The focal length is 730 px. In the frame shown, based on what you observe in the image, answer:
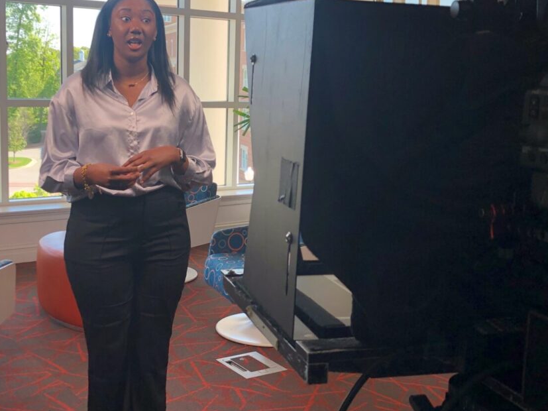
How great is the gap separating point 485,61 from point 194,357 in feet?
9.10

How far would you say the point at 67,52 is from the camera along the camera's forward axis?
17.4ft

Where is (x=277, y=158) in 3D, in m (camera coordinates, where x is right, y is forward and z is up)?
(0.00, 0.94, 0.06)

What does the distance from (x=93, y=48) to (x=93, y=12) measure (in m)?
3.57

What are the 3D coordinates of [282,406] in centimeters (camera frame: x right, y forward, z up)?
(3, 295, -81)

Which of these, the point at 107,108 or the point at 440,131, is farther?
the point at 107,108

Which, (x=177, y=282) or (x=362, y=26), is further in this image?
(x=177, y=282)

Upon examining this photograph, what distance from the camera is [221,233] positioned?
156 inches

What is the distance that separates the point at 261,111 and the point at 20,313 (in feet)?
11.0

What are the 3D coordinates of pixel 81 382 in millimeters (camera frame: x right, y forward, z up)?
(-822, 3084, -755)

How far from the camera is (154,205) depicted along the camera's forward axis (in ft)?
6.51

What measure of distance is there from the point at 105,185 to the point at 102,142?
0.17 m

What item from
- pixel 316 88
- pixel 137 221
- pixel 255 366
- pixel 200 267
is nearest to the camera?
pixel 316 88

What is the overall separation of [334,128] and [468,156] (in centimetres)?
17

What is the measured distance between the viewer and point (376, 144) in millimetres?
847

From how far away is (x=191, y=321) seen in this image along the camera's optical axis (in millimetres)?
3934

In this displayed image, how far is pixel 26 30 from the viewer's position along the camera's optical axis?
16.7 feet

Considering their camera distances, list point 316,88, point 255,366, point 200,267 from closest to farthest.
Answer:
point 316,88 < point 255,366 < point 200,267

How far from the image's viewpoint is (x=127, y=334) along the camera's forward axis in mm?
2011

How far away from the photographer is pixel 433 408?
39.5 inches

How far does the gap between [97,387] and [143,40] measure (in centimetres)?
97

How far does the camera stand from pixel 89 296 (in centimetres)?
195
